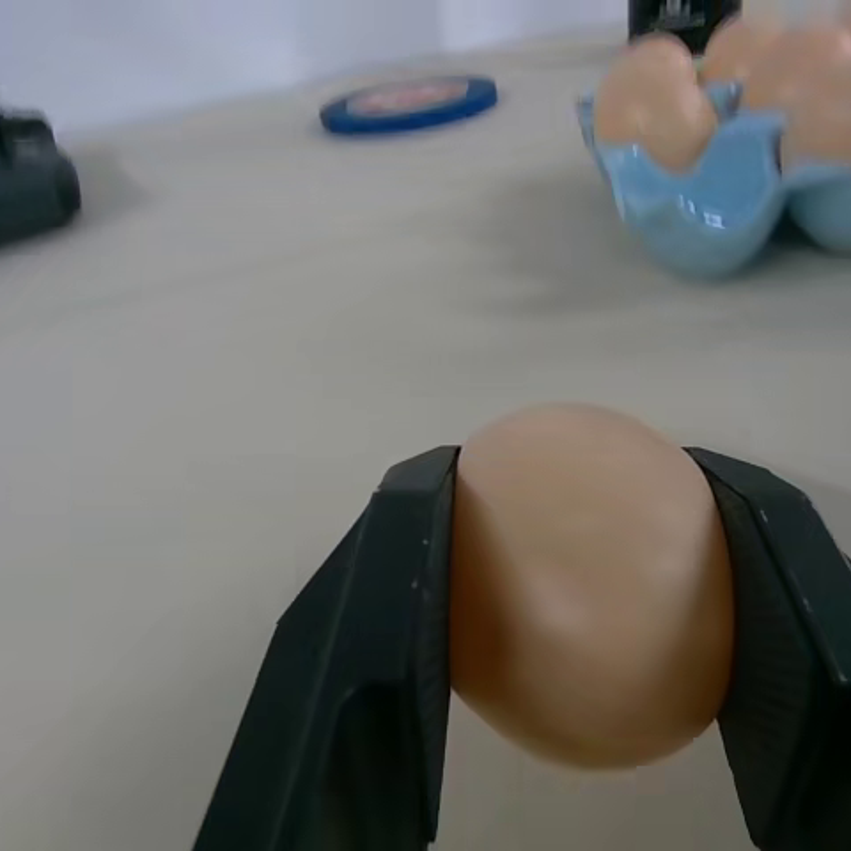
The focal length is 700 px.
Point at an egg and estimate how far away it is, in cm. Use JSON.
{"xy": [591, 621], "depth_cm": 7.3}
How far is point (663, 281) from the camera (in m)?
0.209
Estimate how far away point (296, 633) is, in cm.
6.6
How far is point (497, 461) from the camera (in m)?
0.090
